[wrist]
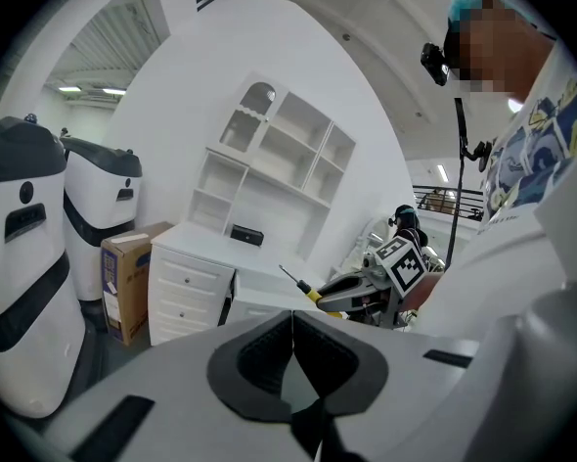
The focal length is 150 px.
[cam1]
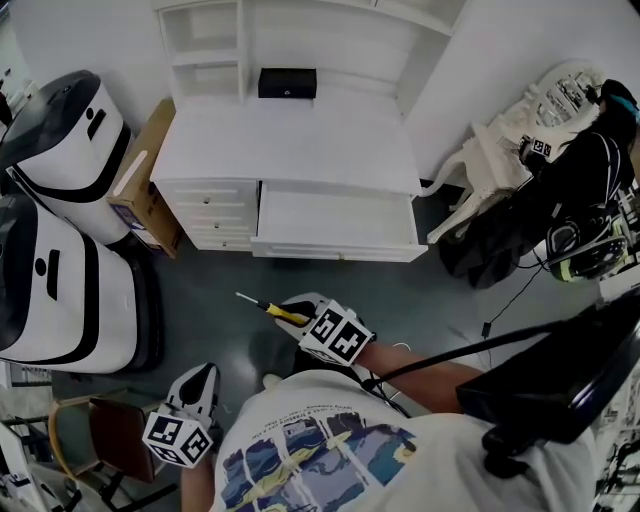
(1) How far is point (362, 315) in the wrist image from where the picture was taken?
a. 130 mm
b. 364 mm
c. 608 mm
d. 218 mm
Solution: d
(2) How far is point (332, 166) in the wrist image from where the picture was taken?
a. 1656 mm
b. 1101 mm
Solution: b
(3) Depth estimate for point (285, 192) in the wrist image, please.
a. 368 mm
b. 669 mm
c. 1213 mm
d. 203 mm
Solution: c
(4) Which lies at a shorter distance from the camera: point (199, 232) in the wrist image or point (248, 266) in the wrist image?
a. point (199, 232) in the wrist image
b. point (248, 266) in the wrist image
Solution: b
